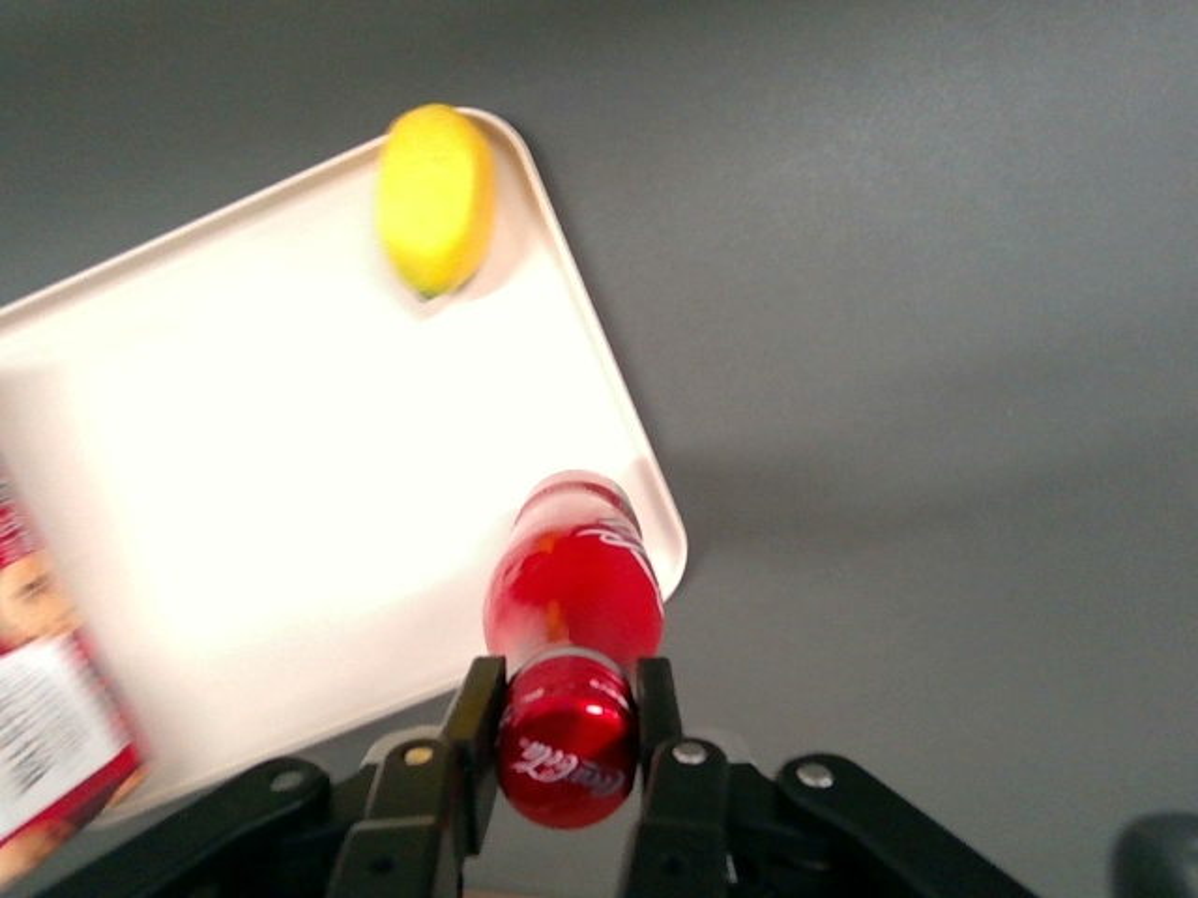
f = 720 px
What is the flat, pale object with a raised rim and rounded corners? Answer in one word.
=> Tray
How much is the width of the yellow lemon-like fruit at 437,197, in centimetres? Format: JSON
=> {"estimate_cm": 5.1}
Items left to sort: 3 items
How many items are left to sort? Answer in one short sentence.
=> There are 3 items left to sort.
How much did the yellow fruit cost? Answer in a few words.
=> Can't tell from the photo.
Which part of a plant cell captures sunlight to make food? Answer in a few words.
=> The chloroplast.
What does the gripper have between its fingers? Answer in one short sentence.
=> The gripper is holding a red Coca-Cola bottle.
